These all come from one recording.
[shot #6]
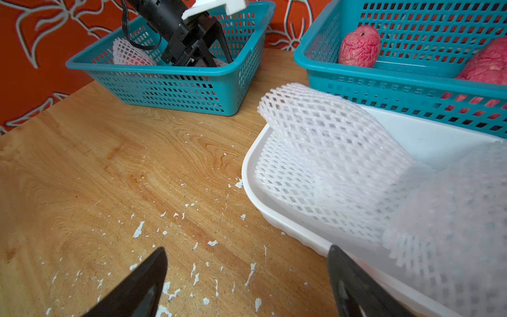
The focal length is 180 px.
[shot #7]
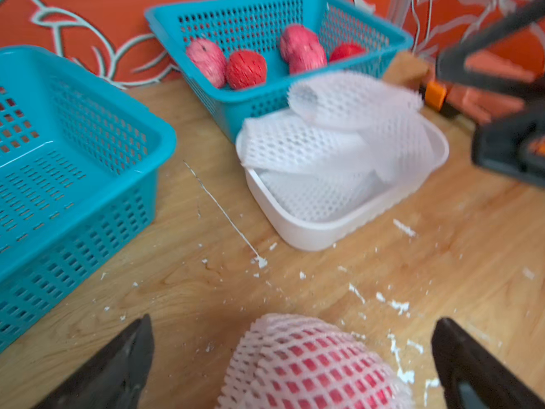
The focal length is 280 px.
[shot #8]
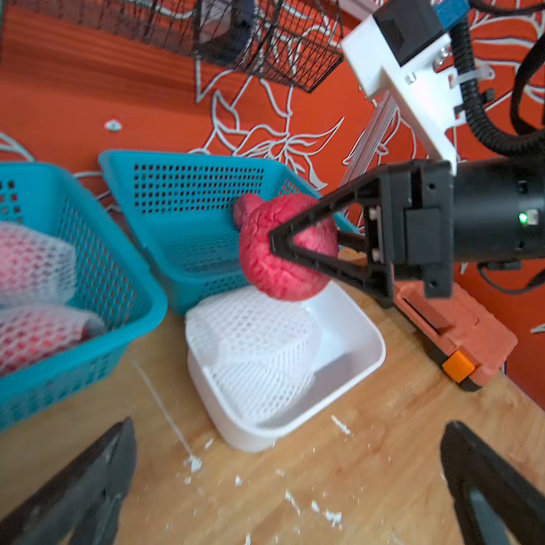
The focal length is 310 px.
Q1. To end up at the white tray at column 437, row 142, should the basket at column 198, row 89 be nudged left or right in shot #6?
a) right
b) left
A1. a)

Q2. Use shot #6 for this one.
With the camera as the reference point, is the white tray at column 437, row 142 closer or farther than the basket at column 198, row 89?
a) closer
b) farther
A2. a)

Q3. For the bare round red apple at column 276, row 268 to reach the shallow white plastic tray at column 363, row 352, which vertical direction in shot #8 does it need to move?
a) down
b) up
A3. a)

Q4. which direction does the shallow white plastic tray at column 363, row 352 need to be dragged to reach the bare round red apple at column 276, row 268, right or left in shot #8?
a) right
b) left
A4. b)

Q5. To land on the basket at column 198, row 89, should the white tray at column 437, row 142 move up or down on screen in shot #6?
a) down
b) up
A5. b)

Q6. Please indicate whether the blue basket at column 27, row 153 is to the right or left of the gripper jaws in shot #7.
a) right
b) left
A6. b)

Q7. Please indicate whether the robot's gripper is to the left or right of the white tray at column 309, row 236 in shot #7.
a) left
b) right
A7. a)

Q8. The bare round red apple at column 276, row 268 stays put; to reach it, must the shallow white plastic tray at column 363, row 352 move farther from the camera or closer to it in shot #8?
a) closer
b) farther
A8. a)

